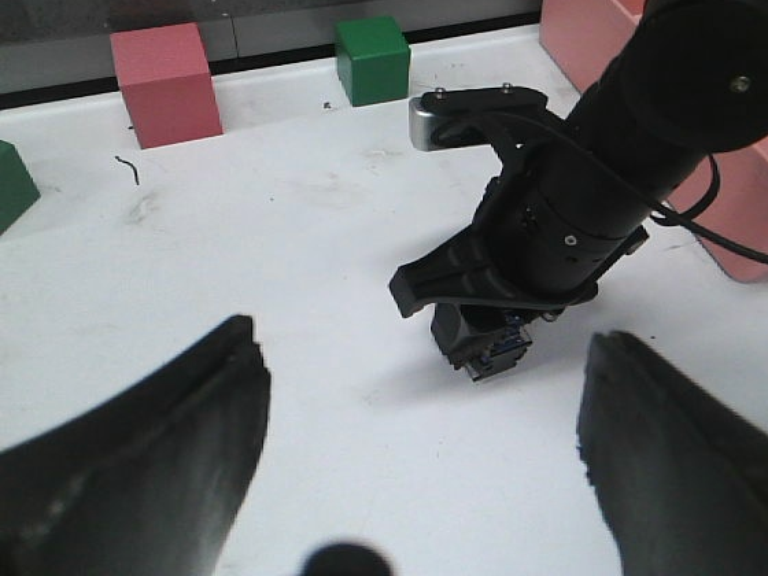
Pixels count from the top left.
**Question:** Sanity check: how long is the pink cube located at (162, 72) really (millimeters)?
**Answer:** 81 millimeters

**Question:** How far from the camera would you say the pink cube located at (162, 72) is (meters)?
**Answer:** 0.460 meters

